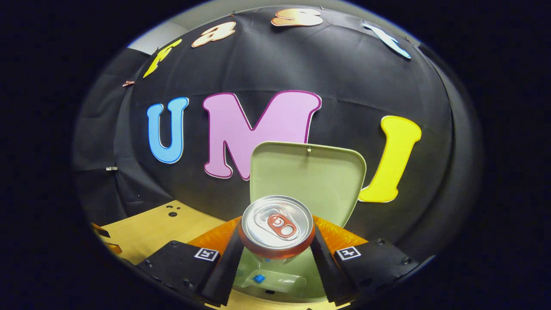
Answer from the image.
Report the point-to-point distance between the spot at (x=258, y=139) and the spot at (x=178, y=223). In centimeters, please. Around 63.3 cm.
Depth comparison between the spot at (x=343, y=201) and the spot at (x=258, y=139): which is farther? The spot at (x=258, y=139).
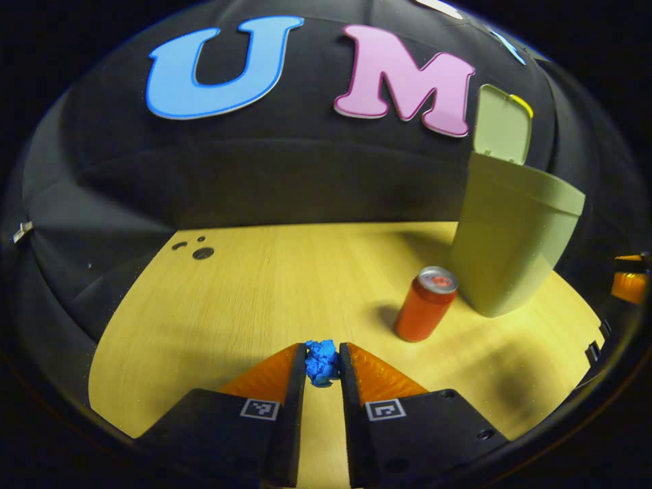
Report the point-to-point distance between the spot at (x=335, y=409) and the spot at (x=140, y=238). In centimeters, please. Around 65.3 cm.
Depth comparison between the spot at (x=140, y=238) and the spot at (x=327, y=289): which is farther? The spot at (x=140, y=238).
